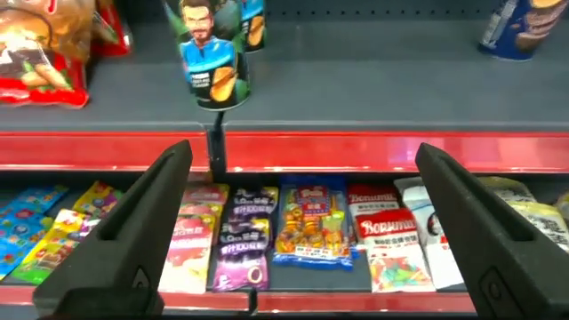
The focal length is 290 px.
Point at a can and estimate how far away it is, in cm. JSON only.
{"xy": [204, 20], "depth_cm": 24.4}
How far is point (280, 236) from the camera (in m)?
0.626
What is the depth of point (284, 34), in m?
0.455
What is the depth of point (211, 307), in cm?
59.6
